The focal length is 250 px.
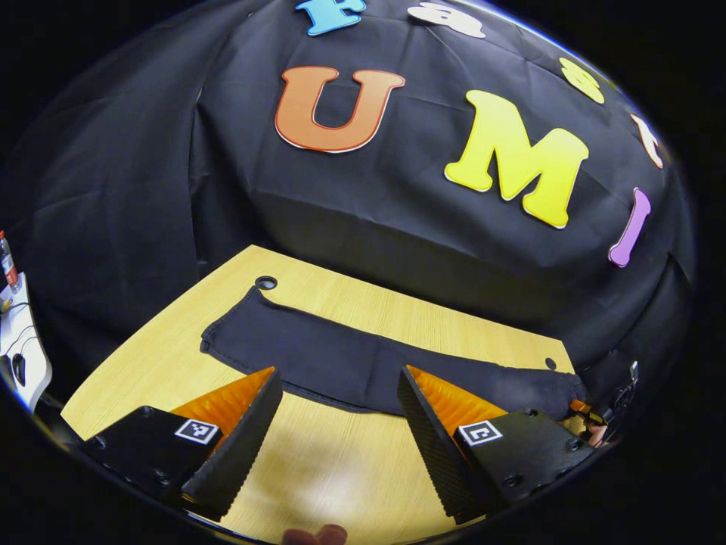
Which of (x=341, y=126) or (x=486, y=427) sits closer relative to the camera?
(x=486, y=427)

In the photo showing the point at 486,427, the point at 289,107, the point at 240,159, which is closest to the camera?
the point at 486,427

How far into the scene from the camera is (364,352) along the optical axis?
1.371ft

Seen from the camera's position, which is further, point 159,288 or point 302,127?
point 159,288

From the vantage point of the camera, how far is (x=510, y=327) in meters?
0.639

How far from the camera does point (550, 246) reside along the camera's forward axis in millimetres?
482

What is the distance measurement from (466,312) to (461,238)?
0.259 metres

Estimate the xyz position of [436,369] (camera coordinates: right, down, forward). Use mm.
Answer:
(150, 216, 432)

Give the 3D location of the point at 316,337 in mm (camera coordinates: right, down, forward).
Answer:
(-85, 135, 425)

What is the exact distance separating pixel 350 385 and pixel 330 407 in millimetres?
55

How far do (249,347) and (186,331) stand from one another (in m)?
0.137

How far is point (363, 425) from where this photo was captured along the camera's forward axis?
0.295m

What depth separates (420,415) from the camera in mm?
95

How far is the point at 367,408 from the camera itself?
0.319m

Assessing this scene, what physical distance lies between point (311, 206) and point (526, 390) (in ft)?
2.390

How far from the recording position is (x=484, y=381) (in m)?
0.432

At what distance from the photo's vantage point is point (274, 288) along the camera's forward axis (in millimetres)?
541

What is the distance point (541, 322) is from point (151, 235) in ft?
4.199

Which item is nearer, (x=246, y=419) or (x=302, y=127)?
(x=246, y=419)

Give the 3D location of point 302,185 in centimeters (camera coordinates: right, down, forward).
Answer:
(-14.6, -24.5, 54.7)

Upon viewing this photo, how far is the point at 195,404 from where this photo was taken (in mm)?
78

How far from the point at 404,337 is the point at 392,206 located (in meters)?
0.336

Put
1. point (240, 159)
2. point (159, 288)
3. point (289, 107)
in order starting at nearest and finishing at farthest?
point (289, 107) < point (240, 159) < point (159, 288)
